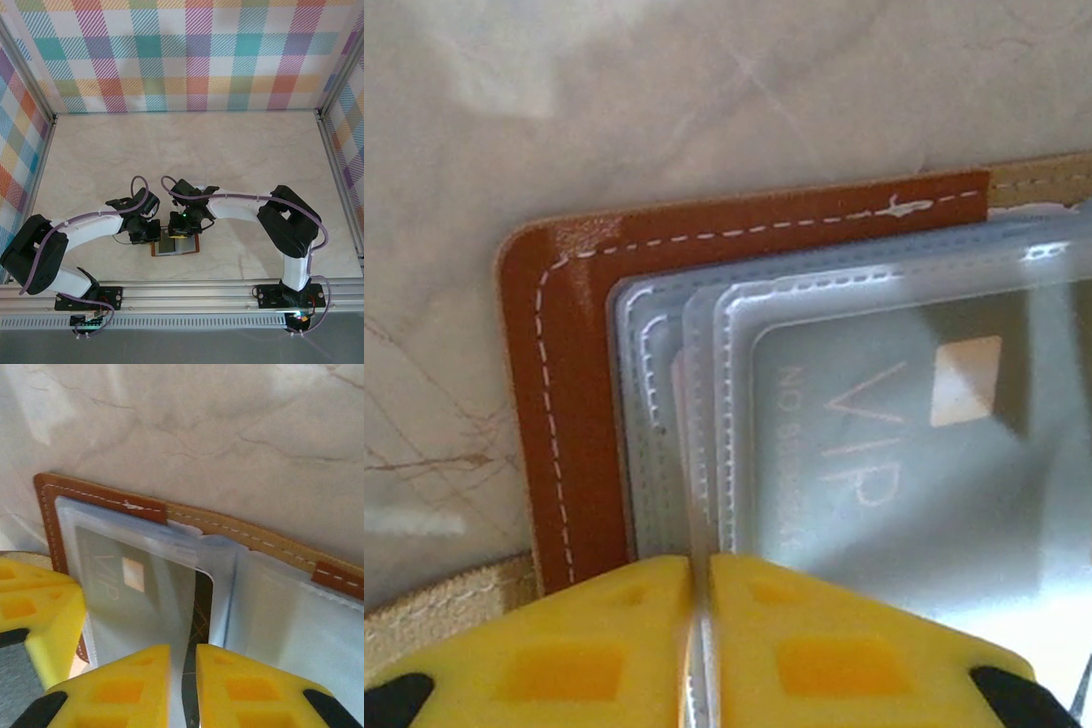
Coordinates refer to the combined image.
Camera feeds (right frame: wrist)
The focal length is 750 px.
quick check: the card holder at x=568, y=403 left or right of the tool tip left
